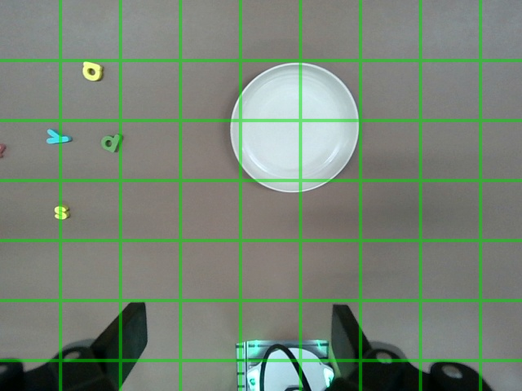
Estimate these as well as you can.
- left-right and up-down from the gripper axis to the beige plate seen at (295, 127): right 6.5 centimetres and up 13.0 centimetres
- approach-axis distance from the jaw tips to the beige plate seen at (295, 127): 35.8 centimetres
